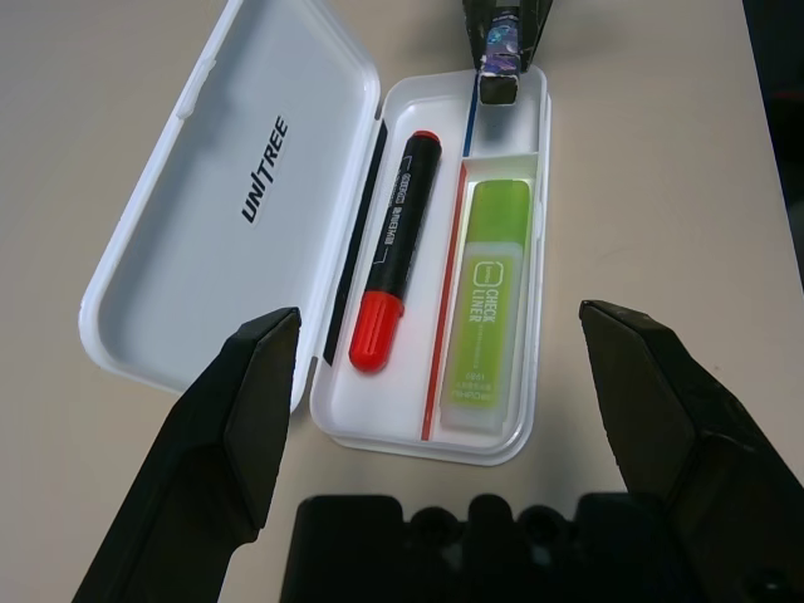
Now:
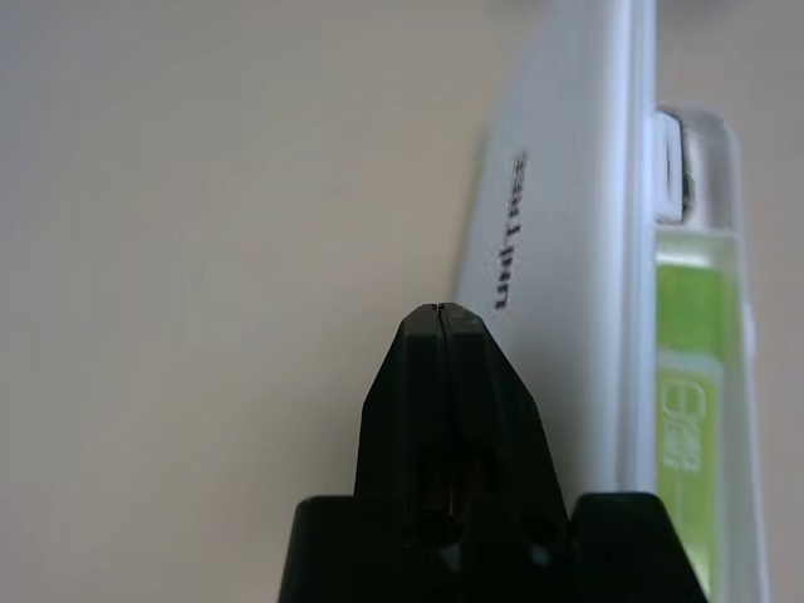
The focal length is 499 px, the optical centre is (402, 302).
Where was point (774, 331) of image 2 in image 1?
[579, 232]
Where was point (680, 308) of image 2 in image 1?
[489, 210]
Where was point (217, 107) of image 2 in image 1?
hidden
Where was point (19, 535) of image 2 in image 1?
out of view
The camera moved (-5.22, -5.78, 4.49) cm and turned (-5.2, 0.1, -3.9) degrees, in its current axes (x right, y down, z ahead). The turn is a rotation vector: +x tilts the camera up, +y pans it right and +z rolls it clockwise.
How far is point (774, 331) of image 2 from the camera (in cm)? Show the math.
Match in image 1: (579, 232)
Lens distortion: small
Without the rotation = (579, 232) rotated by (5.2, -0.1, 3.9) degrees = (587, 198)
Parallax in x = 587 − 774 = -187 px
Pixels from centre = 587 − 402 = 185 px
Depth = (focal length × move right − pixels from centre × move ahead) ÷ parallax = (499 × (-5.22) − 185 × 4.49) ÷ (-187) = (-2604.78 − 830.65) ÷ (-187) = -3435.43 ÷ (-187) = 18.4 cm
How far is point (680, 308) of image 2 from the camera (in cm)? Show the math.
Match in image 1: (489, 210)
Lens distortion: small
Without the rotation = (489, 210) rotated by (5.2, -0.1, 3.9) degrees = (498, 169)
Parallax in x = 498 − 680 = -182 px
Pixels from centre = 498 − 402 = 96 px
Depth = (focal length × move right − pixels from centre × move ahead) ÷ parallax = (499 × (-5.22) − 96 × 4.49) ÷ (-182) = (-2604.78 − 431.04) ÷ (-182) = -3035.82 ÷ (-182) = 16.7 cm
